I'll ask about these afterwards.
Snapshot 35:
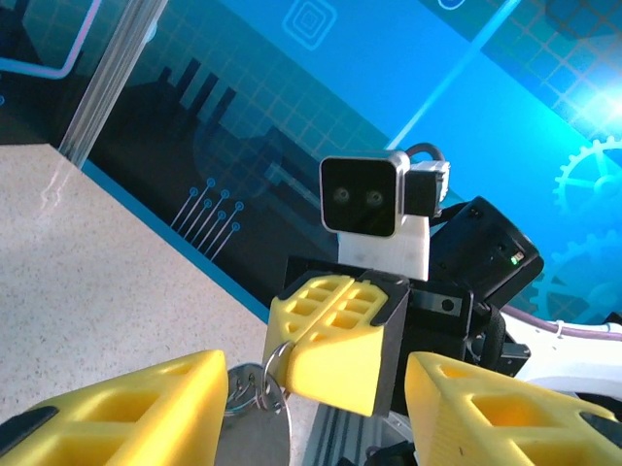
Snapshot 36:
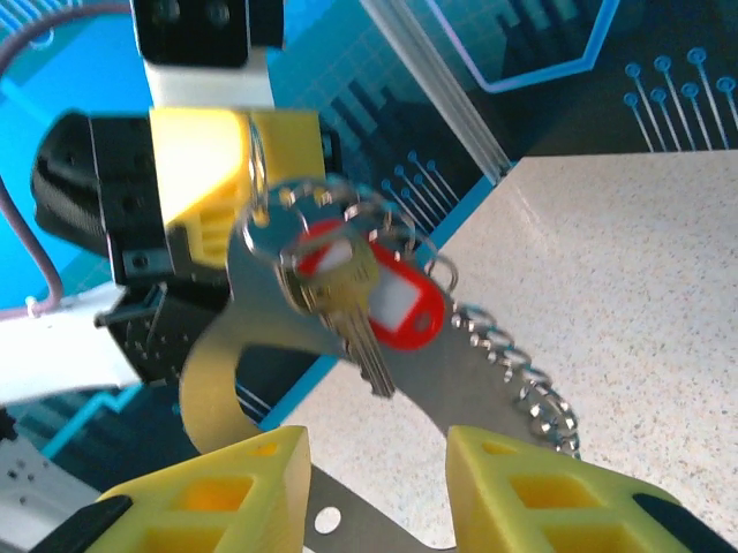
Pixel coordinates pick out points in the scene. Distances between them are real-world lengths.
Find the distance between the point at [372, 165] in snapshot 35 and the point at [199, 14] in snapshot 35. 64.2cm
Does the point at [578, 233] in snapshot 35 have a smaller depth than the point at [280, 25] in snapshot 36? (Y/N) N
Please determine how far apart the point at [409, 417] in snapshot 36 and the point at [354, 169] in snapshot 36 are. 44.3cm
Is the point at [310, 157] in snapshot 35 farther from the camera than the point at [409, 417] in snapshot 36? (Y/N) Y
